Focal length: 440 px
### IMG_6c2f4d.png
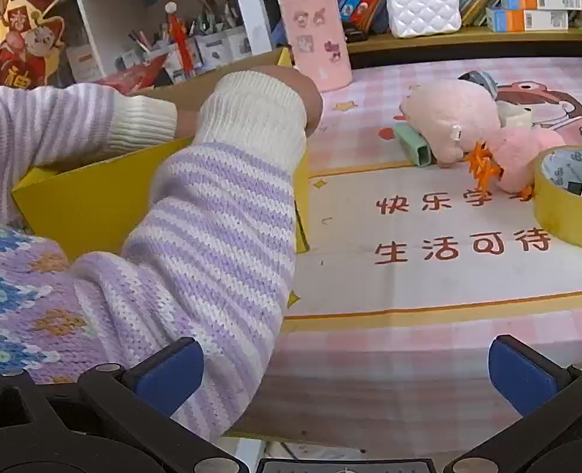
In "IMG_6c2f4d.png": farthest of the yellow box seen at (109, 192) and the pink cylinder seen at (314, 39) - the pink cylinder
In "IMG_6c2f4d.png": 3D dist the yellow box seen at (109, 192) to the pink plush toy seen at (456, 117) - 305 millimeters
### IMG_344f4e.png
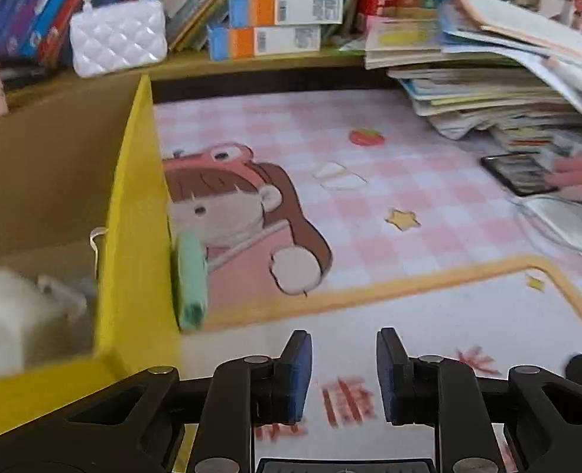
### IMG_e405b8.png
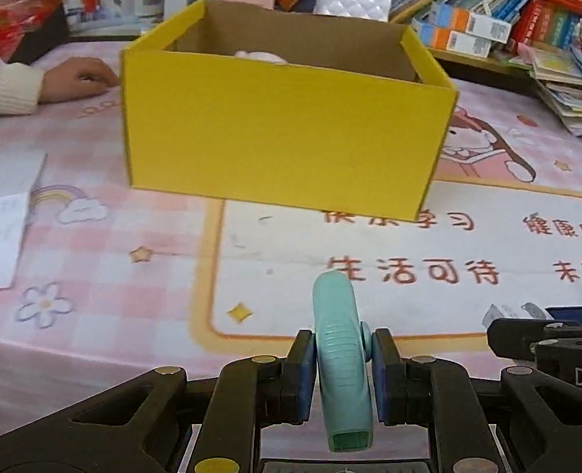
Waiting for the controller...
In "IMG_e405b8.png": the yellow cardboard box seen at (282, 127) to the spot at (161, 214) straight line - 113 millimeters
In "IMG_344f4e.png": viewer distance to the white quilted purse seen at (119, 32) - 481 millimeters
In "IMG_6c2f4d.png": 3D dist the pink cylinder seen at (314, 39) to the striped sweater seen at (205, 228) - 522 millimeters
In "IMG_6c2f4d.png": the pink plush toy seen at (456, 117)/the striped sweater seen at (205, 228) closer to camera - the striped sweater
